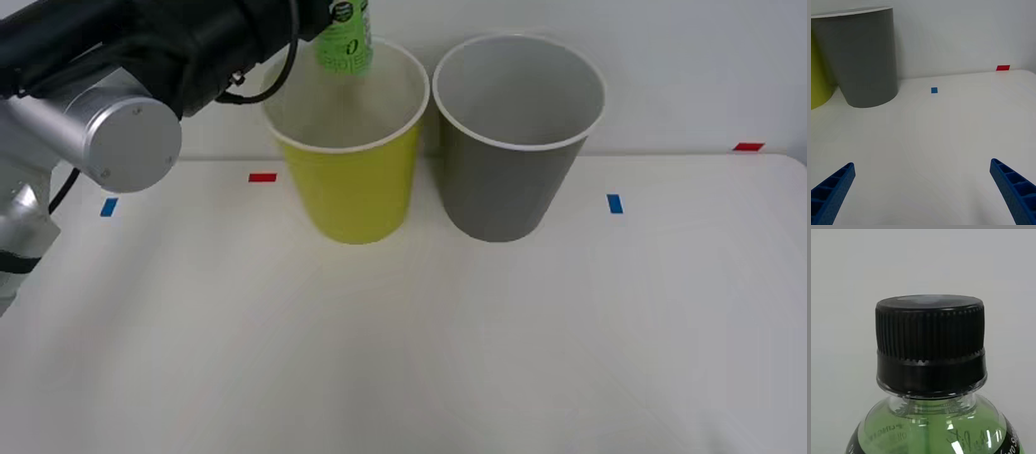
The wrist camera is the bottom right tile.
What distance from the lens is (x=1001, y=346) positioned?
0.31 metres

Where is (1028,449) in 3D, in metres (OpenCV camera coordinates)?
(0.148, 0.152, 0.351)

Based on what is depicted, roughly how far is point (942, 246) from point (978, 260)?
0.04 metres

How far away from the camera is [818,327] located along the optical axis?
0.25 m

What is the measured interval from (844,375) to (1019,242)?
0.24 metres

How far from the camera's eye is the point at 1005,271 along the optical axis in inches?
11.79

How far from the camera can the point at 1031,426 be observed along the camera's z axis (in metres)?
0.34

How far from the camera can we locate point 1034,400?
0.34 m

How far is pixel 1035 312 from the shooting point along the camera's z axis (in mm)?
318

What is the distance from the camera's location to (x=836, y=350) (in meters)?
0.26

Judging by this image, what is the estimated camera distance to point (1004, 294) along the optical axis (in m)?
0.30

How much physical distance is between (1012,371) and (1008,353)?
24 mm

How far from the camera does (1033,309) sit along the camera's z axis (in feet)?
1.03

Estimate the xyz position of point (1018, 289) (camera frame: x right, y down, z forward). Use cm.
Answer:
(10.9, -5.9, 30.5)

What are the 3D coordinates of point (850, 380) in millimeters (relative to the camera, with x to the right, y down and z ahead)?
(-70, 38, 257)

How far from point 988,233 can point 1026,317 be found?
0.10 metres
